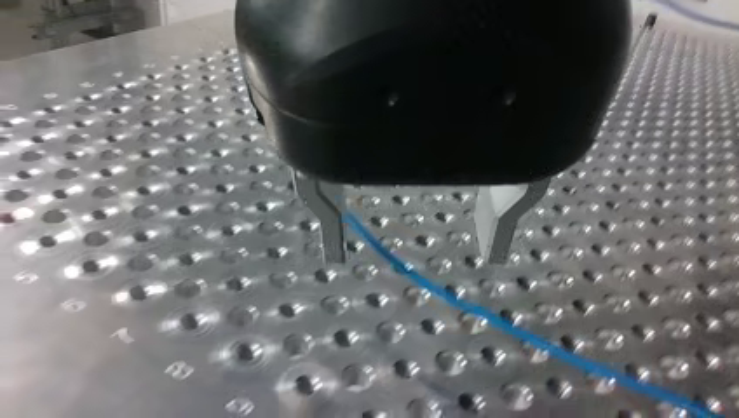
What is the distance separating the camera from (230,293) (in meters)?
0.165

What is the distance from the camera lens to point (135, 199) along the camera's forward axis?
0.647ft

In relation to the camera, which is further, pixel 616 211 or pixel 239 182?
pixel 616 211

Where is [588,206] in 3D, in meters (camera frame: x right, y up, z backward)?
(0.096, 0.009, -0.240)

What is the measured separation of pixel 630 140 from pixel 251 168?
0.217m

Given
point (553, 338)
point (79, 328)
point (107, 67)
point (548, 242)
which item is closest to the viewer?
point (79, 328)

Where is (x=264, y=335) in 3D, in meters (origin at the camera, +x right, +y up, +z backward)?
(-0.032, -0.032, -0.153)

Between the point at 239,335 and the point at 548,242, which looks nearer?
the point at 239,335

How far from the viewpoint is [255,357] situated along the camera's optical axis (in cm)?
14.7

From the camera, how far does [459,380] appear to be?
0.150 m

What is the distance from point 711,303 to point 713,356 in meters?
0.029

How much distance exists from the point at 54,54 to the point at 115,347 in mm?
223

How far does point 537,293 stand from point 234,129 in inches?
6.16

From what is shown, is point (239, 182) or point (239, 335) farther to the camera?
point (239, 182)

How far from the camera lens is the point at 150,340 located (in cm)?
14.7

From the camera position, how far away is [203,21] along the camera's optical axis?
0.376 meters

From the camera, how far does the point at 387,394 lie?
0.469 ft

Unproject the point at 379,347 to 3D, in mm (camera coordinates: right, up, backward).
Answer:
(1, -36, -156)

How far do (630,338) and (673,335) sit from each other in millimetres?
17

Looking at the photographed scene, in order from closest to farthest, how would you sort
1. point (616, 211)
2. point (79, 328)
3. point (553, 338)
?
point (79, 328) → point (553, 338) → point (616, 211)

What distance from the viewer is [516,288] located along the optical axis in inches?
7.34

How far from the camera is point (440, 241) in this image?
0.203 m

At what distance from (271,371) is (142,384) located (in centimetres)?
3.2
